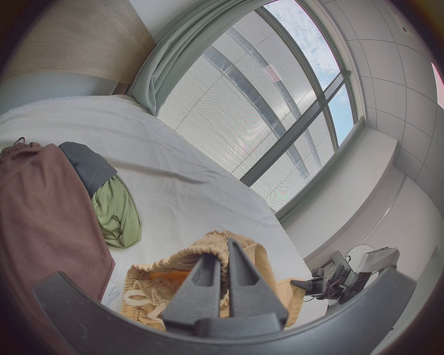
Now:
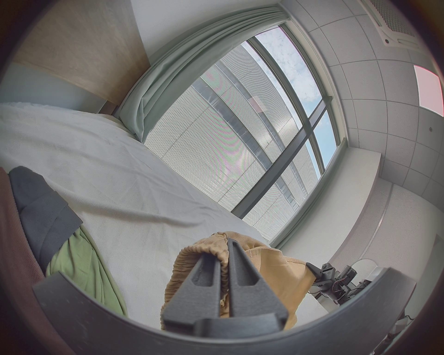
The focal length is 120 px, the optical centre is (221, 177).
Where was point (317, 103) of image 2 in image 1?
[334, 76]
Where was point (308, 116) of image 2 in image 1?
[323, 89]
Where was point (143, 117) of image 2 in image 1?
[154, 93]
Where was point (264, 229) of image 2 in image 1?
[271, 197]
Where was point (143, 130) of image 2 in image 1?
[155, 105]
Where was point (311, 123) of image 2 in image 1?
[326, 97]
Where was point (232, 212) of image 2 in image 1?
[241, 179]
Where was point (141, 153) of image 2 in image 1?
[155, 126]
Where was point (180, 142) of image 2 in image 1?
[191, 113]
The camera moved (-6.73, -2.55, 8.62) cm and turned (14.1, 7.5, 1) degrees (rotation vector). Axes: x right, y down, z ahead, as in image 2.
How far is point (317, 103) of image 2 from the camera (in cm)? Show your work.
In image 1: (334, 76)
Lens distortion: too large to triangulate
Depth by eye ≈ 149.8 cm
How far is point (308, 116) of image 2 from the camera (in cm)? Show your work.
In image 1: (323, 89)
Lens distortion: too large to triangulate
Depth by eye ≈ 148.8 cm
